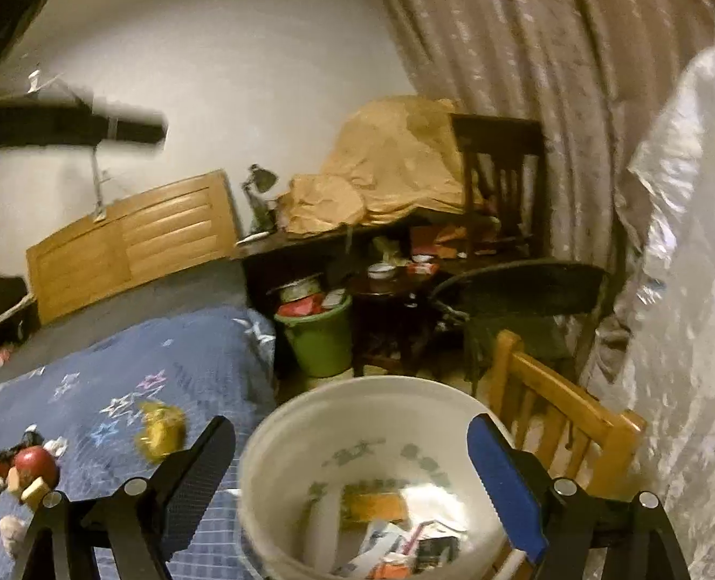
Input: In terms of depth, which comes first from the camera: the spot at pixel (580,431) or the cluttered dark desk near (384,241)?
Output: spot at pixel (580,431)
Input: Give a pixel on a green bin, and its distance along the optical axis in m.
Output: (322,338), 1.3 meters
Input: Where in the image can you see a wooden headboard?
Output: (131,241)
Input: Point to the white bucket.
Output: (298,478)
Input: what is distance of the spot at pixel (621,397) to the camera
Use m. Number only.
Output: 0.3
